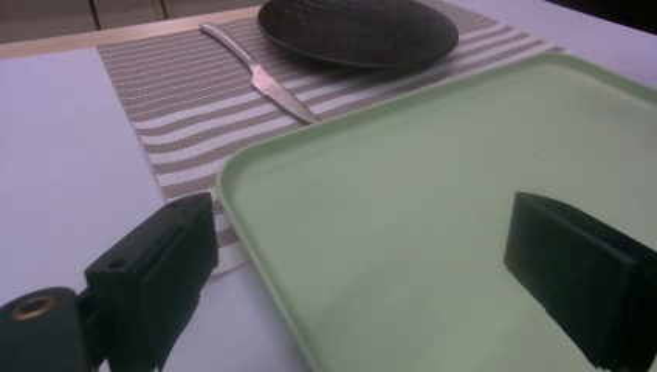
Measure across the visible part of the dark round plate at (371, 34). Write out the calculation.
True size: about 19.4 cm
Edge pixels: (265, 34), (457, 34)
Size in the image = 457 - 265 = 192 px
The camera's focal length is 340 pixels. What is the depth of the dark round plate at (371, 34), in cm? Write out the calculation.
Distance from the camera = focal length * true size / size in the image = 340 * 19.4 / 192 = 34.4 cm
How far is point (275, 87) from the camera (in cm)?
28.7
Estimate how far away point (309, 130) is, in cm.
23.3
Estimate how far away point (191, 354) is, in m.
0.144
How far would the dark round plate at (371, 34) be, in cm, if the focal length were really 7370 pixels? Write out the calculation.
Distance from the camera = focal length * true size / size in the image = 7370 * 19.4 / 192 = 744.7 cm
